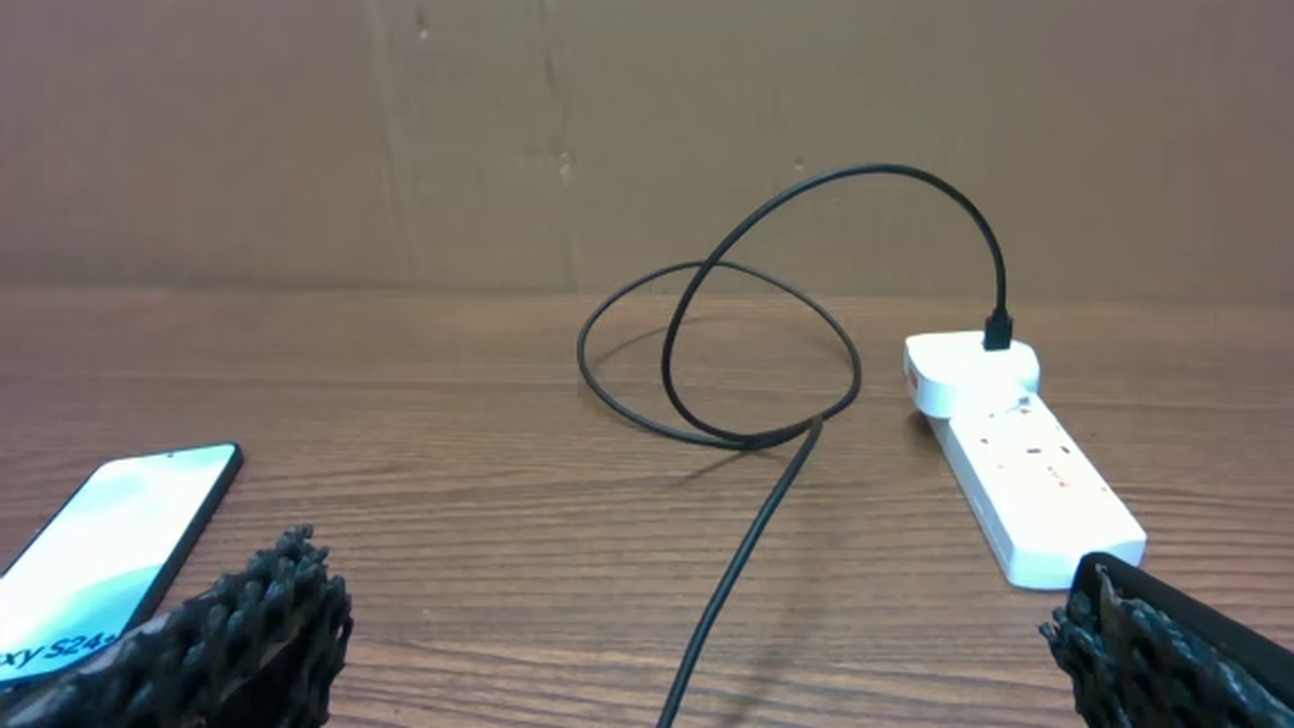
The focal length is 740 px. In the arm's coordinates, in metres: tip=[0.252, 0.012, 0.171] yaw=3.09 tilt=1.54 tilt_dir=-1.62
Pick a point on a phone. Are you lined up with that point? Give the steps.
Phone: pixel (86, 580)
Spot straight below the gripper: below the picture
Gap right in the picture ≈ -0.295 m
Gap up in the picture ≈ 0.175 m
Picture right, in the arm's axes = (cos(yaw), sin(yaw)) = (cos(3.09), sin(3.09)) = (-0.999, 0.052)
Picture up, in the arm's axes = (-sin(yaw), cos(yaw)) = (-0.052, -0.999)
Move = gap right * picture right + gap up * picture up = -0.295 * (-0.999, 0.052) + 0.175 * (-0.052, -0.999) = (0.286, -0.190) m
Target = tip + move = (0.252, 0.012) + (0.286, -0.190) = (0.538, -0.178) m
Distance to move = sqrt(0.286^2 + (-0.190)^2) = 0.343 m
Lined up (within 0.02 m)? 0.343 >= 0.02, so no
